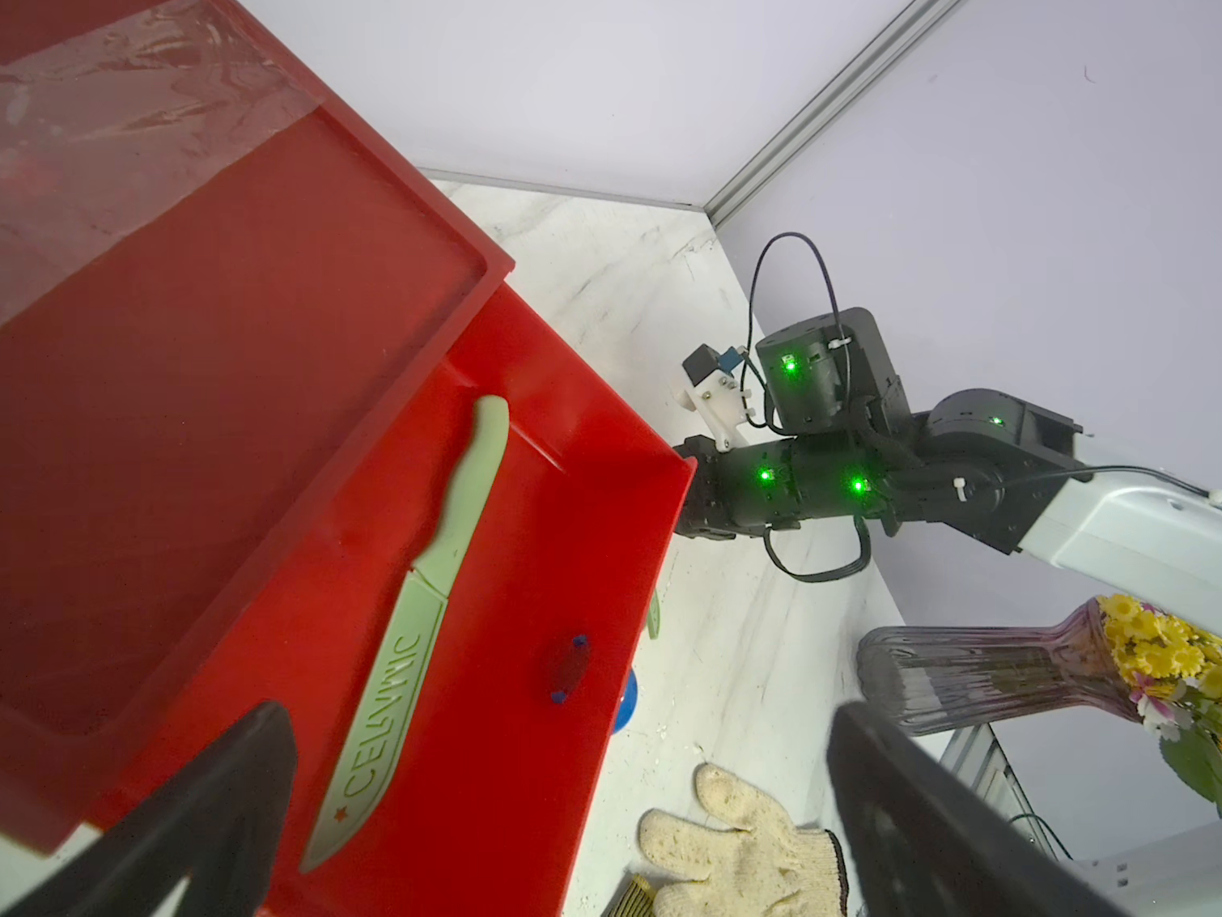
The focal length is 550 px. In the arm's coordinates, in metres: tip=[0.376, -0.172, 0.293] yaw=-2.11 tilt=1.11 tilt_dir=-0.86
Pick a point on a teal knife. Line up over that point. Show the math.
Teal knife: at (379, 729)
Where the gripper would land: (372, 758)
Gap right in the picture ≈ 0.001 m
Gap up in the picture ≈ 0.008 m
Picture right, in the arm's axes = (cos(yaw), sin(yaw)) = (cos(-2.11), sin(-2.11)) = (-0.513, -0.858)
Picture up, in the arm's axes = (-sin(yaw), cos(yaw)) = (0.858, -0.513)
Move = gap right · picture right + gap up · picture up = 0.001 · (-0.513, -0.858) + 0.008 · (0.858, -0.513) = (0.006, -0.005) m
Target = tip + move = (0.376, -0.172) + (0.006, -0.005) = (0.382, -0.177) m
Length of the move = √(0.006² + (-0.005)²) = 0.008 m
Lined up already (within 0.02 m)? 0.008 < 0.02, so yes
